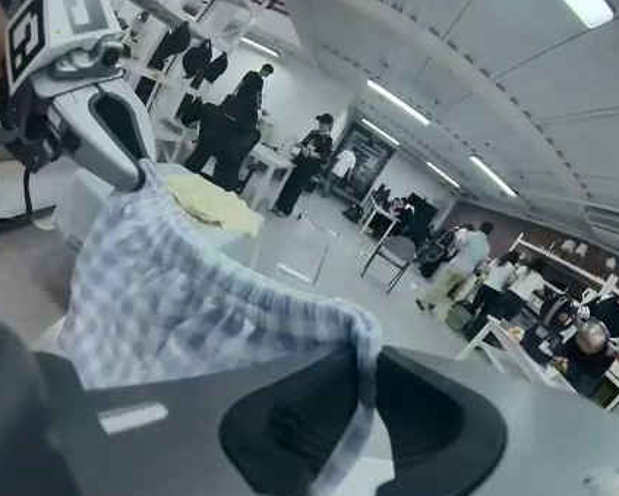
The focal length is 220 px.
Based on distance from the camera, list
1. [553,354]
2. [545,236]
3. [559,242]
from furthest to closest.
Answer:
[545,236] → [559,242] → [553,354]

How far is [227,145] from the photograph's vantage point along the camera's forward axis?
5.438 ft

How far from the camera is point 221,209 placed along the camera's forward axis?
99.5cm

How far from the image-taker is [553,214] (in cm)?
255.2

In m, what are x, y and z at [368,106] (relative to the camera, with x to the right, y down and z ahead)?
(1.182, -3.268, 4.362)

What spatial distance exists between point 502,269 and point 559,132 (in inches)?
82.33

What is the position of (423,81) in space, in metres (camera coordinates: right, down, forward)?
(1.566, -2.554, 2.492)

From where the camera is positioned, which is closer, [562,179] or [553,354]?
[553,354]

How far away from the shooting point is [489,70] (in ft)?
4.575

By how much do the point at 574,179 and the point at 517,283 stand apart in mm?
1731

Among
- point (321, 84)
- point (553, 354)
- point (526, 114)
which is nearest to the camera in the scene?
point (553, 354)

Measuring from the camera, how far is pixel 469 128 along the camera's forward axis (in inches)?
108.81

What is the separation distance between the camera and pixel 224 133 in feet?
5.294

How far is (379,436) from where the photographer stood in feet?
3.347

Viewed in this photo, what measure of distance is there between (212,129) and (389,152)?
163.77 inches

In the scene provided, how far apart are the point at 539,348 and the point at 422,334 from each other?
4.811ft

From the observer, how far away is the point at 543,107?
1175 millimetres

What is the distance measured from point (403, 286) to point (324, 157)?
237.2cm

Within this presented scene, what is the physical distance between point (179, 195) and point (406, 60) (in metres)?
3.317

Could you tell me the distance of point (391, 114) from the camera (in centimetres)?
424.6

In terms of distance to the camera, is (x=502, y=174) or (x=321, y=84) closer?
(x=502, y=174)

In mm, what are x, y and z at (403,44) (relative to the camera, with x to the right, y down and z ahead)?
(1011, -2623, 1991)

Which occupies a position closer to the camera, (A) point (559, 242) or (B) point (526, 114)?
(B) point (526, 114)
